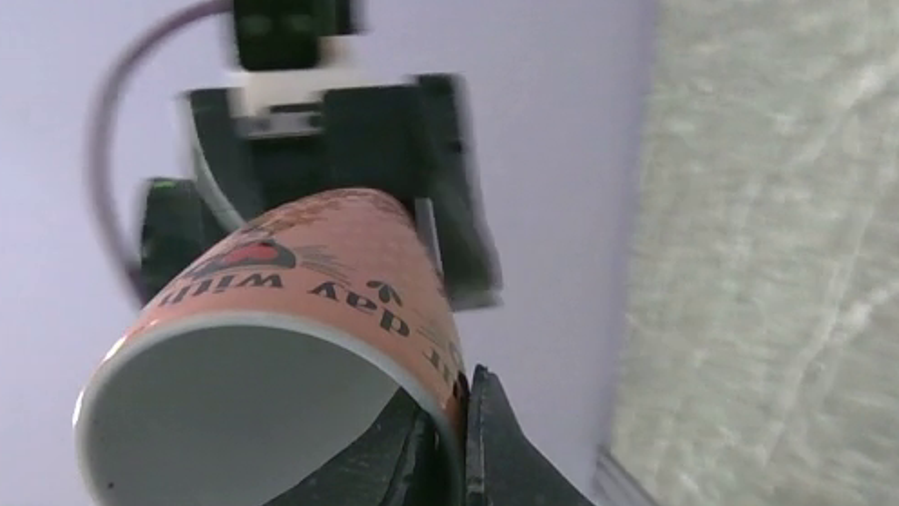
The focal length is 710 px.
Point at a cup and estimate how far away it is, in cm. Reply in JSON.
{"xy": [270, 352], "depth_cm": 15.4}
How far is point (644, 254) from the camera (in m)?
0.82
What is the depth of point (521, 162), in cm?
83.9
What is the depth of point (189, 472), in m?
0.14
